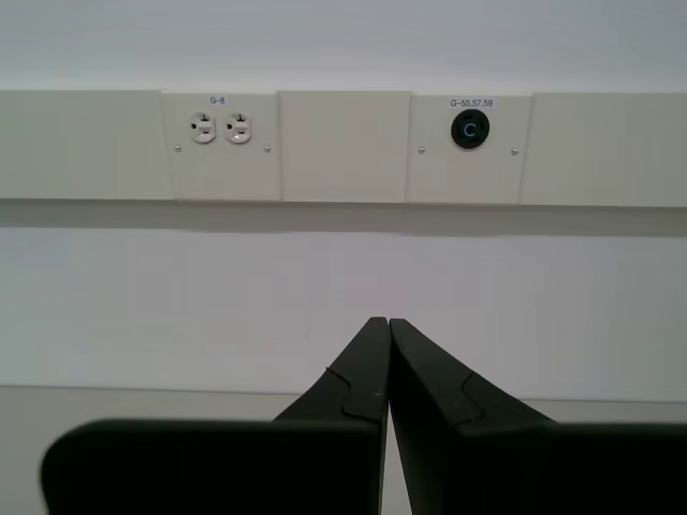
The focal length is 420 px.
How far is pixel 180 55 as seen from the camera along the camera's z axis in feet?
1.516

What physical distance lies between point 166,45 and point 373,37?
0.231 meters

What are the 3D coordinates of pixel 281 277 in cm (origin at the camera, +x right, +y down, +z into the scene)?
(-9.5, 2.1, 55.5)

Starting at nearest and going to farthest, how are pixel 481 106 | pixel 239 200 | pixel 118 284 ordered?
pixel 481 106 < pixel 239 200 < pixel 118 284

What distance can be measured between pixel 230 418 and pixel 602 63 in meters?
0.628

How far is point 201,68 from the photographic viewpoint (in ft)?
1.526

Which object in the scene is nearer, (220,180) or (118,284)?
(220,180)

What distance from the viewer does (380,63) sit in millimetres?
459

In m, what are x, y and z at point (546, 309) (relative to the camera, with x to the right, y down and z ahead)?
(0.262, 0.065, 0.559)

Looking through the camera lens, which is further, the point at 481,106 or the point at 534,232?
the point at 534,232

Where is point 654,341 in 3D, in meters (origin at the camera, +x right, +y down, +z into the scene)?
(0.417, 0.111, 0.570)

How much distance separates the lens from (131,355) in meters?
0.607

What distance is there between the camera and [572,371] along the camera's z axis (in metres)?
0.593

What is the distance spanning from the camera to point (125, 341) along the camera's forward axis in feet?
1.964

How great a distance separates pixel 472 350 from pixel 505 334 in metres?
0.050

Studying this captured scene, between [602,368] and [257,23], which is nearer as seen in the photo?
[257,23]

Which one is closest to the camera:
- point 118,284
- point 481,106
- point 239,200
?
point 481,106

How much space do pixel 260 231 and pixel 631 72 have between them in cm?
46.5

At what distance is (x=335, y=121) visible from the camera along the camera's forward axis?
18.03 inches

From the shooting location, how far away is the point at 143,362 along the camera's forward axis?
0.610 m

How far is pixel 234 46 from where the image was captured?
0.458 meters

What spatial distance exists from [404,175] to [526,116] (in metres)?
0.146

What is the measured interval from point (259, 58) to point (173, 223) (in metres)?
0.230
